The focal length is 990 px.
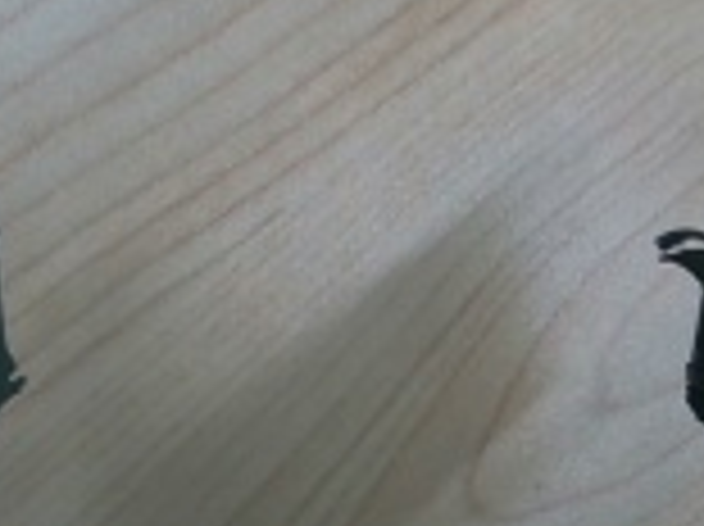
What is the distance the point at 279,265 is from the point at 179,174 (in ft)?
0.05

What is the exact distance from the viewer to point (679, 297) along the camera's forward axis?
5.12 inches

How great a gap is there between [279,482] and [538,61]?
2.45 inches

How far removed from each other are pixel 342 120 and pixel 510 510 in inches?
2.10

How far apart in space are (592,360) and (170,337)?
5.4cm

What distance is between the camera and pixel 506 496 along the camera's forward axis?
12.5 centimetres

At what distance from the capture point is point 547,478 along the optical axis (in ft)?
0.41

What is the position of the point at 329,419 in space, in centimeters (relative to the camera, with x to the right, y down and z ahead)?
(-0.3, 1.9, 12.1)

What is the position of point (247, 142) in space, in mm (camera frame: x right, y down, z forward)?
(-13, -15, 120)

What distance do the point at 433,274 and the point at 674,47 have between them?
0.144 ft

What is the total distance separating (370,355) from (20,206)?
46 millimetres

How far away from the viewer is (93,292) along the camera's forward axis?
0.12m

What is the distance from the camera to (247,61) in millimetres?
120

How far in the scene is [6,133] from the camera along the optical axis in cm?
11.4

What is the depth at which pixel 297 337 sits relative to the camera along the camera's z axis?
0.12 metres

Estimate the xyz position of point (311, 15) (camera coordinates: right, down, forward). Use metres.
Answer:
(-0.005, -0.031, 0.122)

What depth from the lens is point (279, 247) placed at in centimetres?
12.0

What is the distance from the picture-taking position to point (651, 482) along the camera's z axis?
129mm
